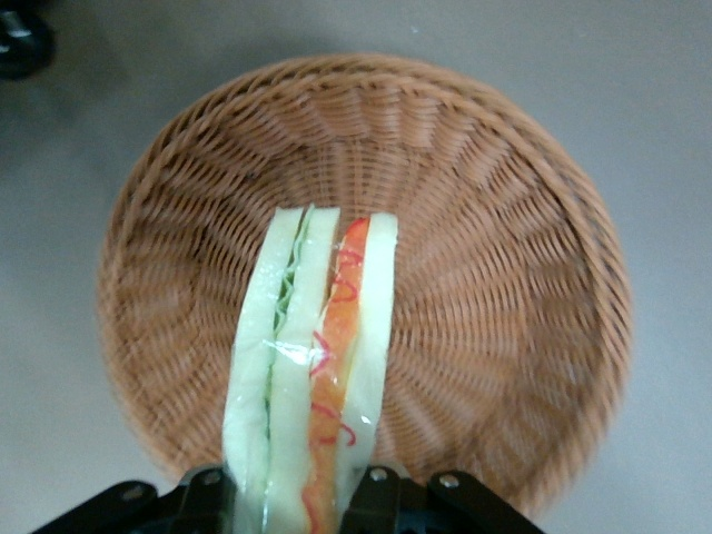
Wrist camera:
In the depth comparison of the sandwich at (313, 367) and the basket at (501, 200), the closer one is the sandwich.
In this image, the depth of the spot at pixel (433, 111) is roughly 21.2 cm.
The distance from the camera to the spot at pixel (633, 461) is 28.6 cm.
The spot at pixel (419, 446) is at a depth of 28.7 cm.
The image puts the spot at pixel (284, 376) at a depth of 12.4 cm.
In camera coordinates, the spot at pixel (137, 296) has a depth of 26.0 cm.
The spot at pixel (691, 100) is at a depth of 23.7 cm.
